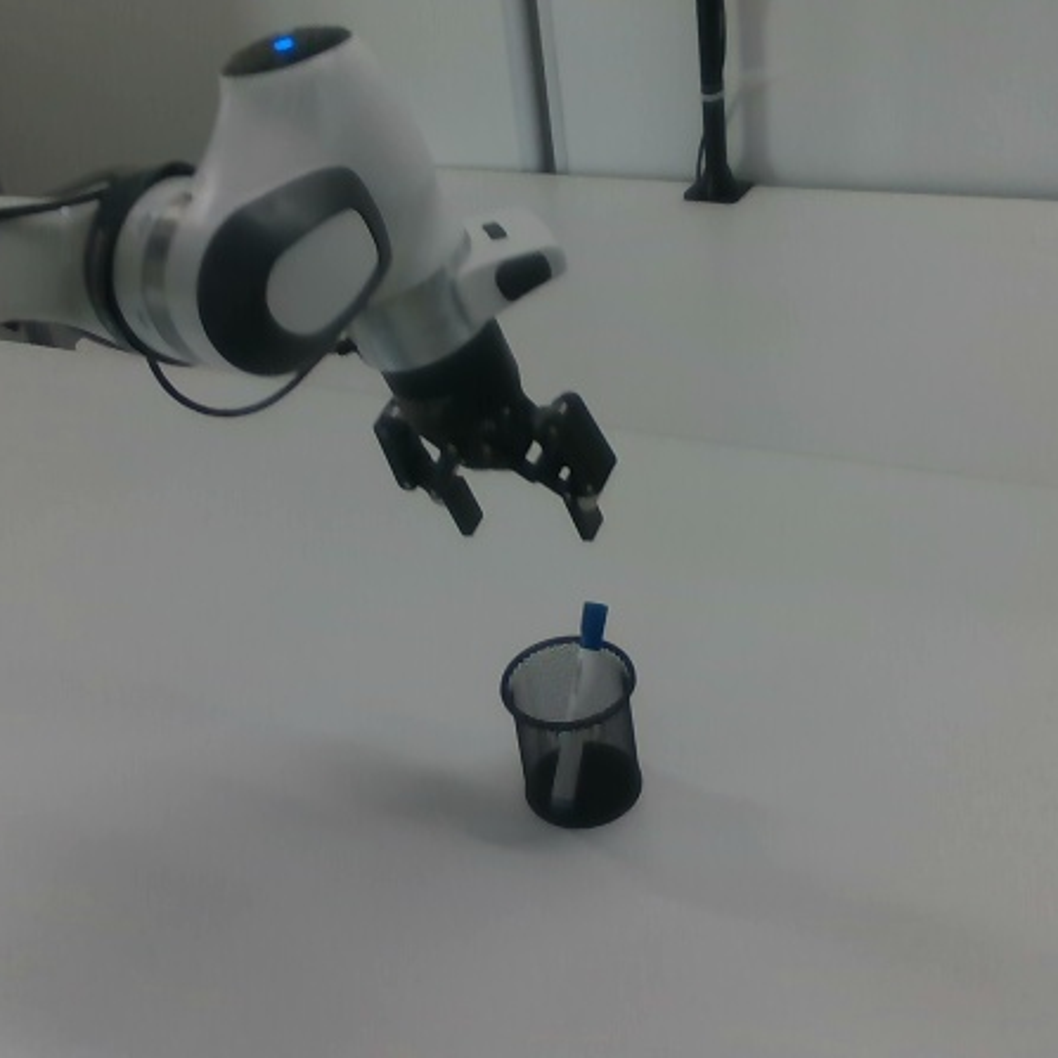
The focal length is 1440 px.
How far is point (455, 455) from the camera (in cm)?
87.7
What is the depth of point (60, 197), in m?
0.752
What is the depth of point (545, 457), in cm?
86.8
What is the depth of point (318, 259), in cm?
69.7
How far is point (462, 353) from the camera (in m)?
0.810
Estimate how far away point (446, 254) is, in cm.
77.6
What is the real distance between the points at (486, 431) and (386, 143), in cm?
20.0
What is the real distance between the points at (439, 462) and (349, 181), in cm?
22.9
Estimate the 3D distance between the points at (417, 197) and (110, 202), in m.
0.158
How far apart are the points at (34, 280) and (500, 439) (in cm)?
28.1
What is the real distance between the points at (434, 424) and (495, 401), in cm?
3.8
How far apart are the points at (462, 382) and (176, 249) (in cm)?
19.2
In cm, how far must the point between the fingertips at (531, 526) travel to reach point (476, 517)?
4.4
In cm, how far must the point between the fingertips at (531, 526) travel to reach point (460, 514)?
4.8
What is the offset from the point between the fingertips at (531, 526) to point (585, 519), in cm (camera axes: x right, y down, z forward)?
3.3, -0.5, -4.0
